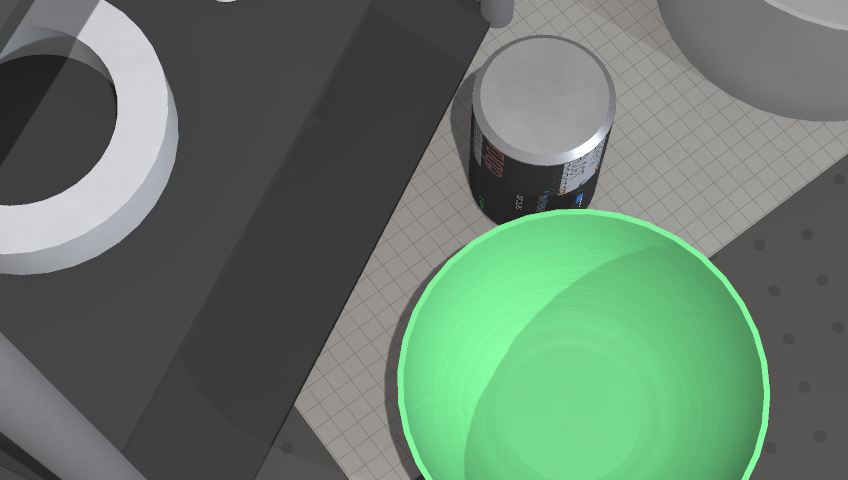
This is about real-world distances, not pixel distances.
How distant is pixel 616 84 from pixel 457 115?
9.7cm

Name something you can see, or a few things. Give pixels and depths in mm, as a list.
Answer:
- bowl (582, 358): 811 mm

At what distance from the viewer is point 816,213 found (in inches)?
33.24

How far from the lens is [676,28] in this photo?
2.847ft

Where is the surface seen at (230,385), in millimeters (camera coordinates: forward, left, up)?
(806, 106, -80)

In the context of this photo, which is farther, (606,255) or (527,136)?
(606,255)

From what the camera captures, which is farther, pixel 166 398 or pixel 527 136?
pixel 166 398

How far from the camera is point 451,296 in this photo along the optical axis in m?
0.78

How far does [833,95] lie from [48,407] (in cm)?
54.3

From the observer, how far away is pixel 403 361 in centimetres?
74.1

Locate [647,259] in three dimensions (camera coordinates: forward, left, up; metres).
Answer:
(0.784, -0.119, -0.010)

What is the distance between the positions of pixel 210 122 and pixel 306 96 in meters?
0.04

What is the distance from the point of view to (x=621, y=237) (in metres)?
0.78

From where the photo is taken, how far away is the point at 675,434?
0.79m

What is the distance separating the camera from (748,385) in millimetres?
752

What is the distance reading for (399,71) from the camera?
2.855ft

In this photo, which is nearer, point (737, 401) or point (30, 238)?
point (30, 238)

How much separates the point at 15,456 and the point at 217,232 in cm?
28.8
